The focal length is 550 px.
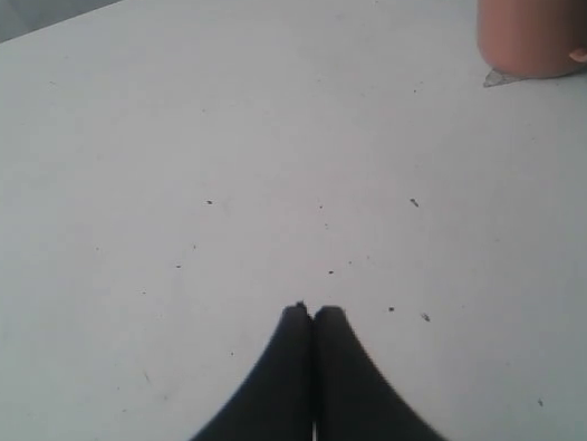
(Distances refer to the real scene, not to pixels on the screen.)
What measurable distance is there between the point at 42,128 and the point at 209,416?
1.070 ft

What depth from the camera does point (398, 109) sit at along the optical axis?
37.1cm

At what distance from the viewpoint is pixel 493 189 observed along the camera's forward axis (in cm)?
30.2

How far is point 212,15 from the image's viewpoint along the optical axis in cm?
55.8

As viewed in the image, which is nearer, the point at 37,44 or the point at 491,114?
the point at 491,114

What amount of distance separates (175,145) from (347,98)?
13.1cm

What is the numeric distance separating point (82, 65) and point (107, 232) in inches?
10.41

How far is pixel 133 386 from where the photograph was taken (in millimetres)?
275

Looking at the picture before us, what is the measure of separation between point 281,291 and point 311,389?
0.197 metres

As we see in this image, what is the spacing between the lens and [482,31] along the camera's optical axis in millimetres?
364

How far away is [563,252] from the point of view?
26.4cm

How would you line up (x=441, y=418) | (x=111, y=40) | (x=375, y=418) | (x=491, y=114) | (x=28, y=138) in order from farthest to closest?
(x=111, y=40)
(x=28, y=138)
(x=491, y=114)
(x=441, y=418)
(x=375, y=418)

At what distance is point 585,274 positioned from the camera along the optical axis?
25.4 centimetres

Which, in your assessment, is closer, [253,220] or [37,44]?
[253,220]

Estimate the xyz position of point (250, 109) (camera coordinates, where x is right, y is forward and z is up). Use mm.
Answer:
(-33, 417, 84)

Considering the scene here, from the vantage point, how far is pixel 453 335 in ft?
0.820

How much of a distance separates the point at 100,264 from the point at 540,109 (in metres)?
0.285

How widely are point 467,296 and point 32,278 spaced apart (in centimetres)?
25.6

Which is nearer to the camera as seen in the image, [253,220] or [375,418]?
[375,418]

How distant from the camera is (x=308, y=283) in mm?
290

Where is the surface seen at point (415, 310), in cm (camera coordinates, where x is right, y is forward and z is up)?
(5.8, 26.3, -4.3)

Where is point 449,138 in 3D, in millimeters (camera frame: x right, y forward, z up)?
(97, 339, 51)

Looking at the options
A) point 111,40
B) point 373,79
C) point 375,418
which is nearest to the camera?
point 375,418
